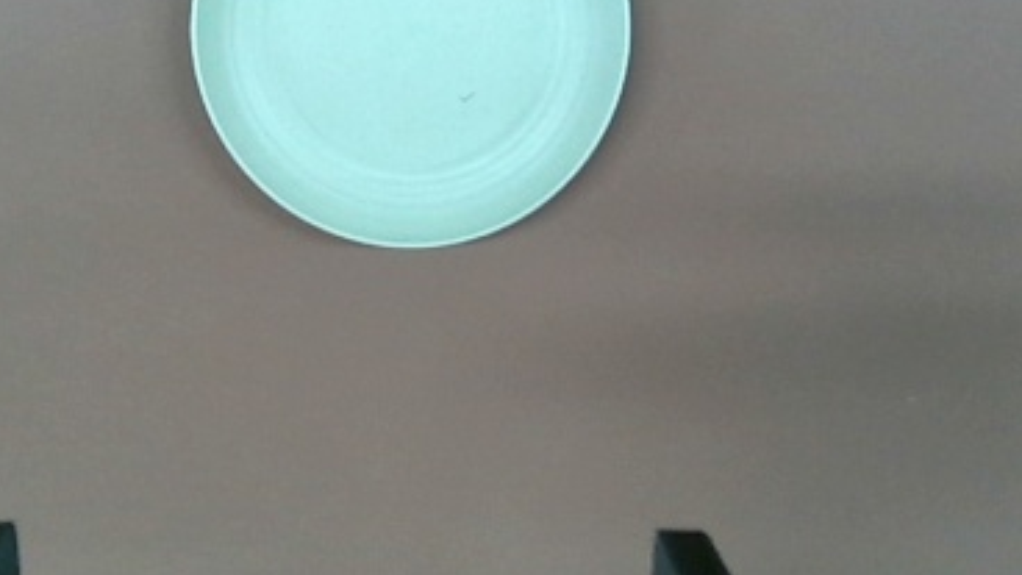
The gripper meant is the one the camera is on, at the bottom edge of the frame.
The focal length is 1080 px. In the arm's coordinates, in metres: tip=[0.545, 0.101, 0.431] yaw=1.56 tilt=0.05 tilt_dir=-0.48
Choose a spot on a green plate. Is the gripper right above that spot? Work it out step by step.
Green plate: at (412, 31)
Spot straight below the gripper: (409, 145)
Gap right in the picture ≈ 0.002 m
Gap up in the picture ≈ 0.061 m
Picture right, in the arm's axes = (cos(yaw), sin(yaw)) = (cos(1.56), sin(1.56)) = (0.011, 1.000)
Picture up, in the arm's axes = (-sin(yaw), cos(yaw)) = (-1.000, 0.011)
Move = gap right · picture right + gap up · picture up = 0.002 · (0.011, 1.000) + 0.061 · (-1.000, 0.011) = (-0.061, 0.003) m
Goal = tip + move = (0.545, 0.101) + (-0.061, 0.003) = (0.484, 0.104) m
Length of the move = √((-0.061)² + 0.003²) = 0.061 m
Lined up (within 0.02 m)? 0.061 ≥ 0.02, so no
